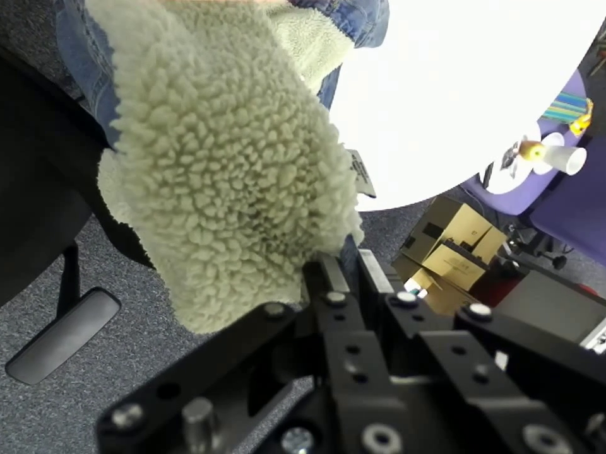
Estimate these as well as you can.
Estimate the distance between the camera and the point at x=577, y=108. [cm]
roughly 150cm
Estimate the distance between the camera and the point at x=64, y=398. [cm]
roughly 164cm
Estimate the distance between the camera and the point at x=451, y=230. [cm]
roughly 215cm
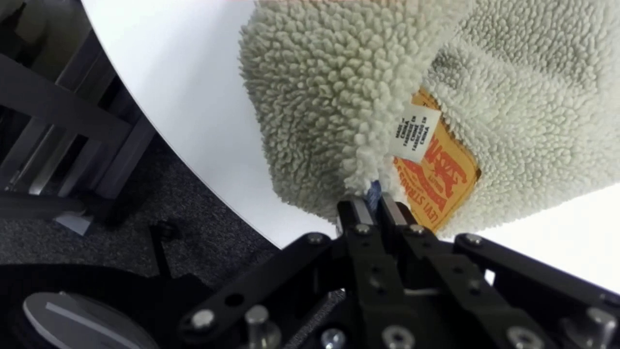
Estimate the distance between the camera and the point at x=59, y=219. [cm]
roughly 92cm
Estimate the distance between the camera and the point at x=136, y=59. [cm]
roughly 30cm
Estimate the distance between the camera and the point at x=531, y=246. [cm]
roughly 25cm
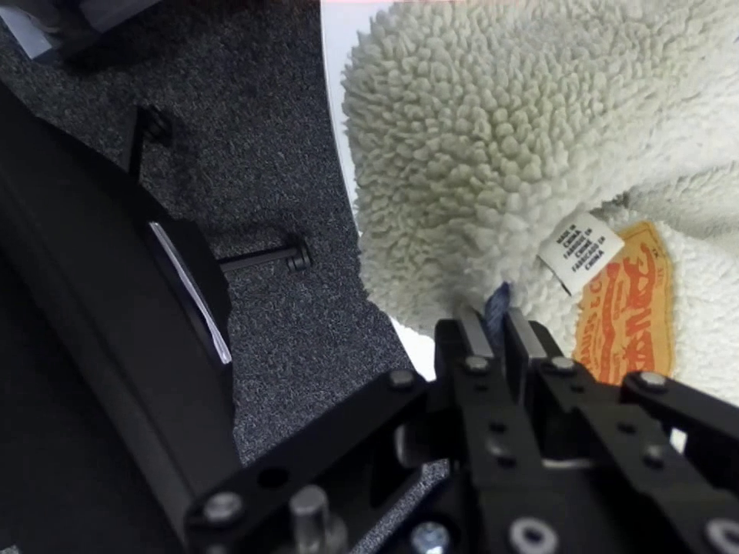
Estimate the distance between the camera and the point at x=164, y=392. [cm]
roughly 21cm
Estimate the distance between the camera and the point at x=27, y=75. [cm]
roughly 102cm
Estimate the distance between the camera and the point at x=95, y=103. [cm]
roughly 105cm
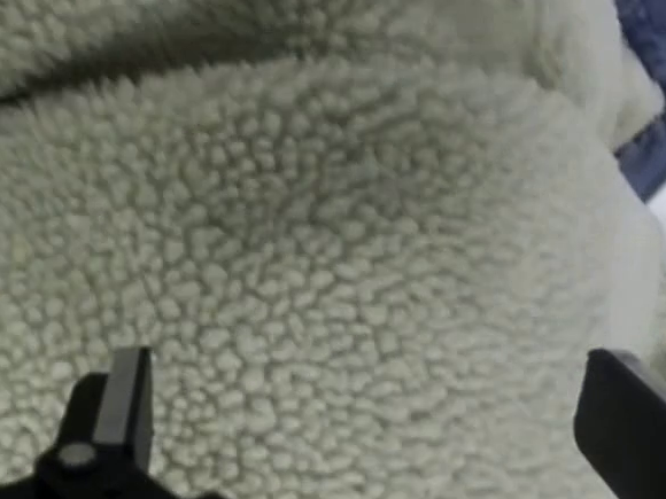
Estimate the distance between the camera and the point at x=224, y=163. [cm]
roughly 18cm
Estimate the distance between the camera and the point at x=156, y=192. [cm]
roughly 18cm
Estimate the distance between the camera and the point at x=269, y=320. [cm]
roughly 17cm
